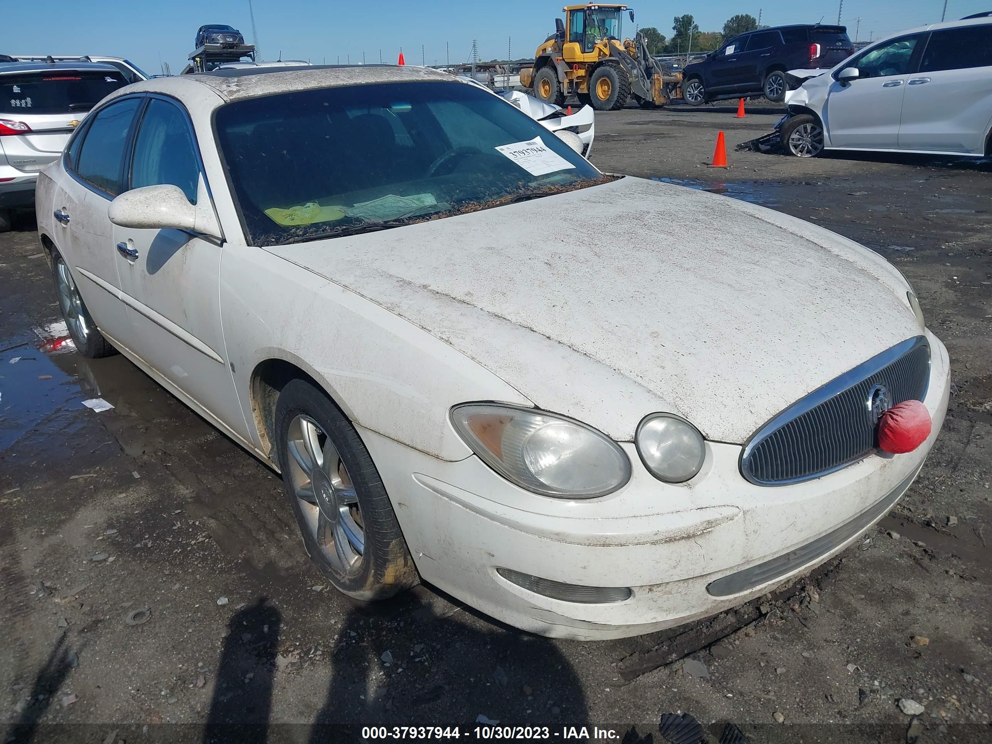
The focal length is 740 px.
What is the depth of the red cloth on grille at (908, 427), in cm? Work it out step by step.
Opposite edges: (877, 427), (931, 427)
Real size ≈ 14.6 cm
Size in the image = 931 − 877 = 54 px
Depth = focal length × real size ÷ size in the image = 740 × 14.6 ÷ 54 = 200.1 cm
